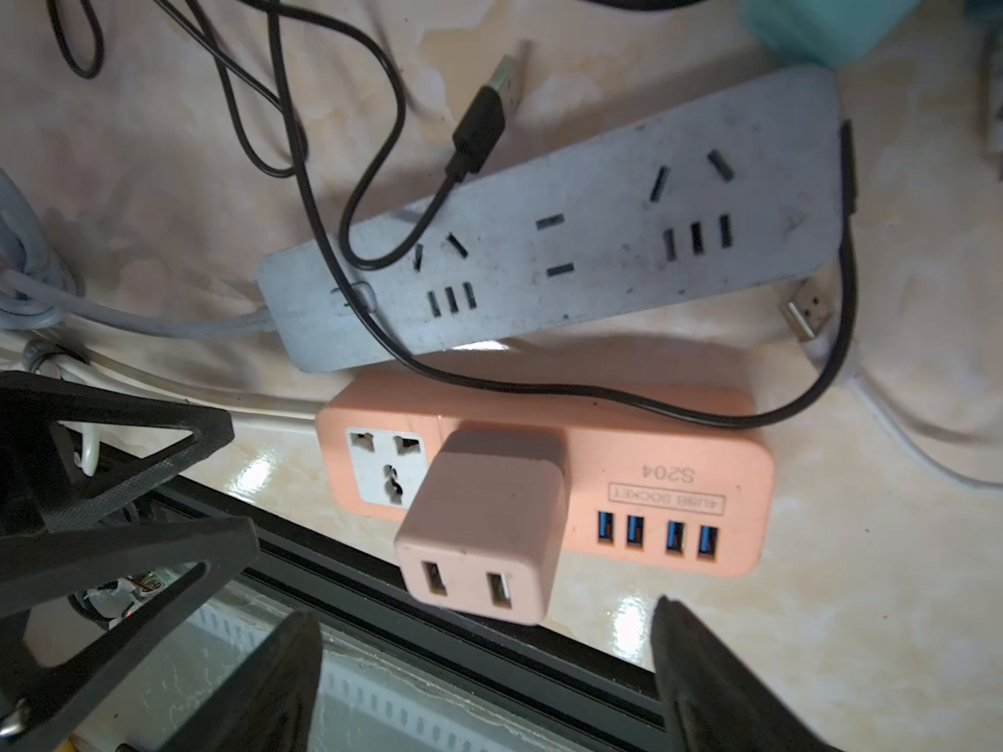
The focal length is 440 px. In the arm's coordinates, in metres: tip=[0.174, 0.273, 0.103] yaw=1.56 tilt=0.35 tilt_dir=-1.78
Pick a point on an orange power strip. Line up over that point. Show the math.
Orange power strip: pixel (687, 472)
Spot straight below the gripper: (510, 578)
Offset right in the image ≈ 0.042 m
Offset up in the image ≈ 0.008 m
Image right, in the arm's axes = (cos(yaw), sin(yaw)) = (cos(1.56), sin(1.56)) = (0.011, 1.000)
Image up, in the arm's axes = (-sin(yaw), cos(yaw)) = (-1.000, 0.011)
Move = offset right · image right + offset up · image up = 0.042 · (0.011, 1.000) + 0.008 · (-1.000, 0.011) = (-0.008, 0.042) m
New position = tip + move = (0.174, 0.273) + (-0.008, 0.042) = (0.166, 0.315) m
Distance to move = √((-0.008)² + 0.042²) = 0.043 m
Lined up before the move (within 0.02 m)? 0.043 ≥ 0.02, so no
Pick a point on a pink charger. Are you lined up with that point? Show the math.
Pink charger: pixel (486, 528)
Spot straight below the gripper: (510, 578)
Offset right in the image ≈ -0.008 m
Offset up in the image ≈ 0.008 m
Image right, in the arm's axes = (cos(yaw), sin(yaw)) = (cos(1.56), sin(1.56)) = (0.011, 1.000)
Image up, in the arm's axes = (-sin(yaw), cos(yaw)) = (-1.000, 0.011)
Move = offset right · image right + offset up · image up = -0.008 · (0.011, 1.000) + 0.008 · (-1.000, 0.011) = (-0.008, -0.008) m
New position = tip + move = (0.174, 0.273) + (-0.008, -0.008) = (0.166, 0.265) m
Distance to move = √((-0.008)² + (-0.008)²) = 0.011 m
Lined up (within 0.02 m)? 0.011 < 0.02, so yes
